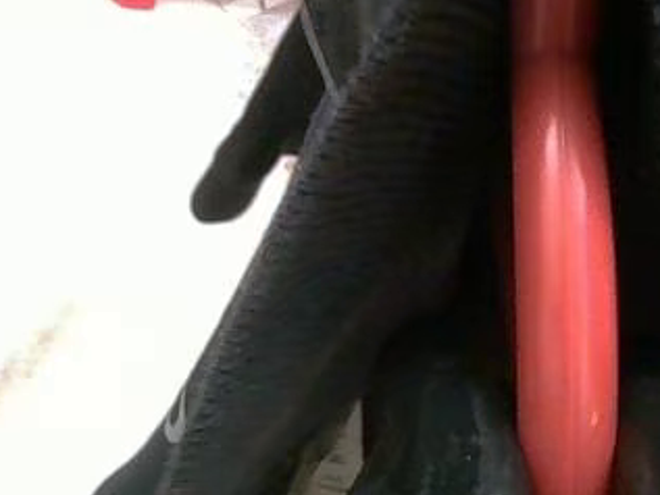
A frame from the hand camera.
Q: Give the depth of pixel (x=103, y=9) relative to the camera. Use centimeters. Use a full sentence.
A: The distance between the lens and pixel (x=103, y=9) is 108.6cm.
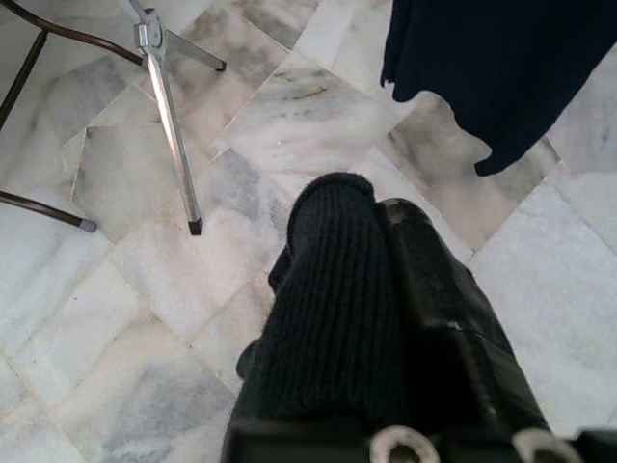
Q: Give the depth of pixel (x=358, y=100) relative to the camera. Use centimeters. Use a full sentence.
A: The distance between the lens and pixel (x=358, y=100) is 93.2cm.
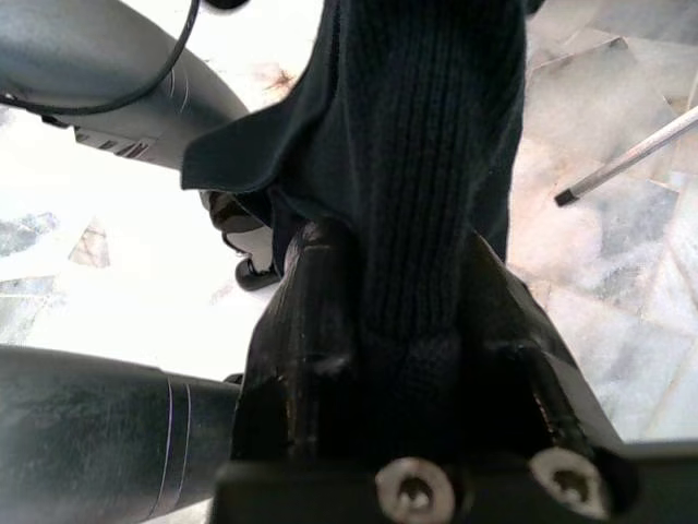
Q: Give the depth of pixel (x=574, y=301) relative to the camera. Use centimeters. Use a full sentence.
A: The distance between the lens and pixel (x=574, y=301) is 78.7cm.
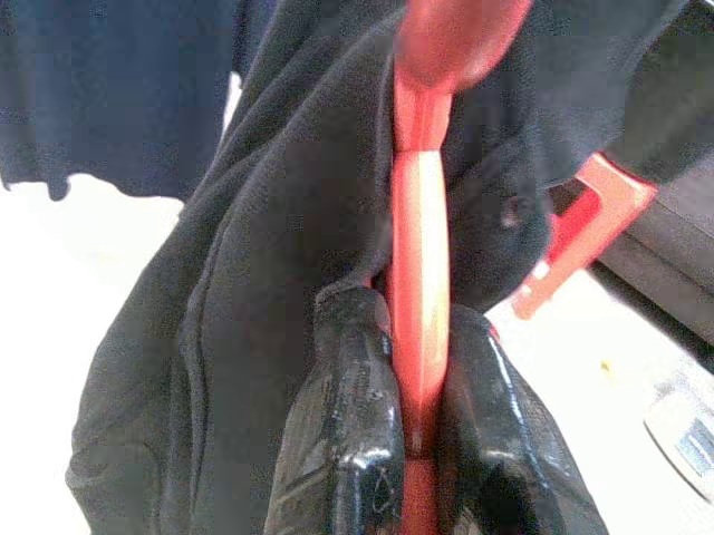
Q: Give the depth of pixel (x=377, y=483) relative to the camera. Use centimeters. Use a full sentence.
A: The distance between the lens and pixel (x=377, y=483) is 5.6cm.
